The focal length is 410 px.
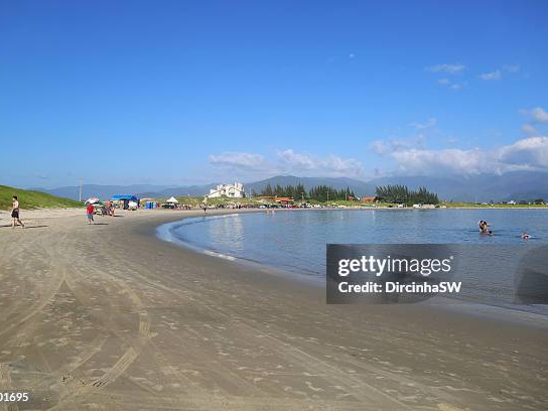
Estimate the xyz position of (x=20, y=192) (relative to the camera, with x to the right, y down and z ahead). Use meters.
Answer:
(-40.83, -2.00, 66.51)

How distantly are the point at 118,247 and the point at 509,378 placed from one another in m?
17.9

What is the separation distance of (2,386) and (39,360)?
2.40ft

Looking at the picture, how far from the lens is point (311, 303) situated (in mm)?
9302

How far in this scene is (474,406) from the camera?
164 inches

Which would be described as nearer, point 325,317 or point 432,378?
point 432,378

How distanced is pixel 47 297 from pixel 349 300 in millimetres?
6582

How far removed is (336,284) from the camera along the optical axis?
12.5 metres

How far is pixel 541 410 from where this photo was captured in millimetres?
4128

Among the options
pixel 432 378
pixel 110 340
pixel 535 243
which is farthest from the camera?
pixel 535 243

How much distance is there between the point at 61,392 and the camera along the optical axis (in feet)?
13.8

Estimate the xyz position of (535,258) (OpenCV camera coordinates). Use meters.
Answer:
(12.94, 2.63, 20.63)

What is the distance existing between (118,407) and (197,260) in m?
13.0

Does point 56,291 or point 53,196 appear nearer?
point 56,291

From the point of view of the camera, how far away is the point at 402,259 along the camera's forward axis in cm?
2011

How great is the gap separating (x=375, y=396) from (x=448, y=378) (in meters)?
1.15

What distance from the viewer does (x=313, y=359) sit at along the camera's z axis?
17.7 ft

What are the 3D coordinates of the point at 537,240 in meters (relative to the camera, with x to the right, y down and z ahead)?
(21.78, 2.89, 34.44)

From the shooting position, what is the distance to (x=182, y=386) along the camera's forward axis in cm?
441

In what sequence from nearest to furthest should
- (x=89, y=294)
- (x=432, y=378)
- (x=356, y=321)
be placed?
(x=432, y=378) < (x=356, y=321) < (x=89, y=294)

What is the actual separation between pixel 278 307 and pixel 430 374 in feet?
13.6

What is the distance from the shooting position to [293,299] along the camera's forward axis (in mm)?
9706

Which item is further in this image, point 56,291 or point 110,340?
point 56,291
